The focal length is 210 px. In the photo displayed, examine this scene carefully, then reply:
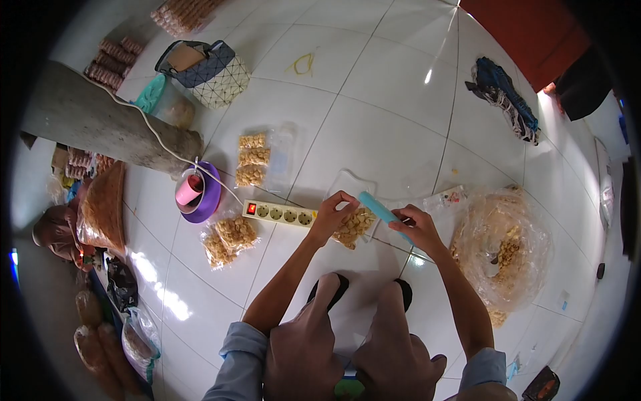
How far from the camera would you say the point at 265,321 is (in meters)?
0.294

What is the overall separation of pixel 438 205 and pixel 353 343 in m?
0.490

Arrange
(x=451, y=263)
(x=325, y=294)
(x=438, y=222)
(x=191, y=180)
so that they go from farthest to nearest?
(x=191, y=180) > (x=438, y=222) > (x=325, y=294) > (x=451, y=263)

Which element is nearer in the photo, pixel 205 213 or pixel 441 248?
pixel 441 248

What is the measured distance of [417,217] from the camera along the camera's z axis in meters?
0.355

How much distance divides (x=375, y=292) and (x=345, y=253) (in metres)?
0.151

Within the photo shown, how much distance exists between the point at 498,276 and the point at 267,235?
79.2 cm

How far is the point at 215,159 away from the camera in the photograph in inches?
25.80

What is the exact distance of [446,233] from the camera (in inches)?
20.98

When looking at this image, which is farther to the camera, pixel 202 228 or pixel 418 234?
pixel 202 228

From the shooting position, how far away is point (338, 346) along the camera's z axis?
0.524 m

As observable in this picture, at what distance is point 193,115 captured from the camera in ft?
2.249

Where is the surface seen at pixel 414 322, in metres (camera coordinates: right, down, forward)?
(0.282, 0.352, 0.516)

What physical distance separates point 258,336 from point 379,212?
0.997 feet

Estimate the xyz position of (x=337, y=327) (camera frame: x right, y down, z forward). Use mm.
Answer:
(40, 352, 532)

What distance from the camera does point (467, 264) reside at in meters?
0.449

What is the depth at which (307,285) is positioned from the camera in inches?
21.24

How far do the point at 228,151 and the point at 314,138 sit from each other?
30.5 cm

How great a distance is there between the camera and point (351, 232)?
406mm

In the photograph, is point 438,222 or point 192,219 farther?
point 192,219

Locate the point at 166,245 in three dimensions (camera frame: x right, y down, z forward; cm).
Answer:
(-66.7, 15.6, 67.1)

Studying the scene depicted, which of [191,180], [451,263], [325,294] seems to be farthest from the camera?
[191,180]

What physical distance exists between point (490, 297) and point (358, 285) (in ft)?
1.326
